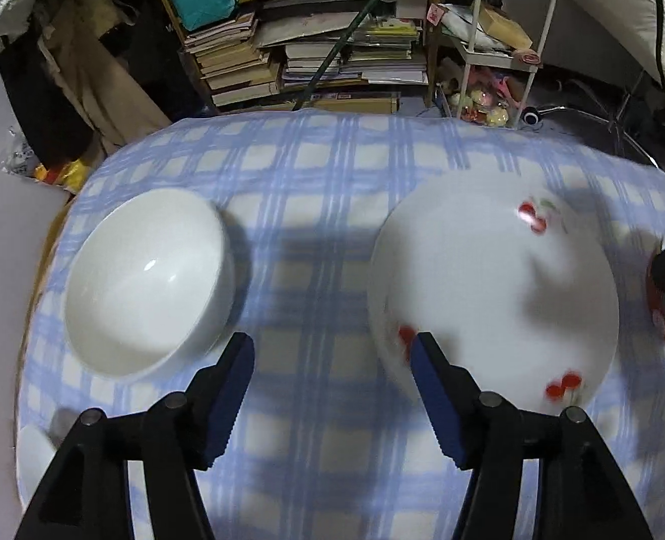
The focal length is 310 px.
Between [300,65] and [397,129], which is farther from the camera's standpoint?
[300,65]

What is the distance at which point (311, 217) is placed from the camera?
23.1 cm

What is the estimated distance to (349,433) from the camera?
166 millimetres

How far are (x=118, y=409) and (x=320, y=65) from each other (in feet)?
2.859

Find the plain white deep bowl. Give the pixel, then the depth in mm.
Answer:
(148, 283), 216 mm

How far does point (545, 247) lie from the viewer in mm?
201

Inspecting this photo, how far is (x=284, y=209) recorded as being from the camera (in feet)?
0.778

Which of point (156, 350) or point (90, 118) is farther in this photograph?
point (90, 118)

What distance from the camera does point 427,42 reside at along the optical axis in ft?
2.168

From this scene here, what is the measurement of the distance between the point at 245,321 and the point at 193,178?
0.499ft

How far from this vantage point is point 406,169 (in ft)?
0.772

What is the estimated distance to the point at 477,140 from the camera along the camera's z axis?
249 mm

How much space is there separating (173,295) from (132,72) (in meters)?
0.842

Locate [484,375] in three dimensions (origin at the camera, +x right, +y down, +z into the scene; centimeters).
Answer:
(9.7, 6.8, 17.4)

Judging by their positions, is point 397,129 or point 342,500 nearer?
point 342,500

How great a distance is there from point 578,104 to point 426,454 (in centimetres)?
130.1

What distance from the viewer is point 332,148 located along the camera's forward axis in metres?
0.257

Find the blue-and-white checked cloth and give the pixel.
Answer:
(316, 212)

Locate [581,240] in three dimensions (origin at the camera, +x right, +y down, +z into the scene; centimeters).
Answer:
(19.2, -2.1, 18.3)

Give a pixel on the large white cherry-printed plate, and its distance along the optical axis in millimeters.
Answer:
(493, 283), 197 millimeters
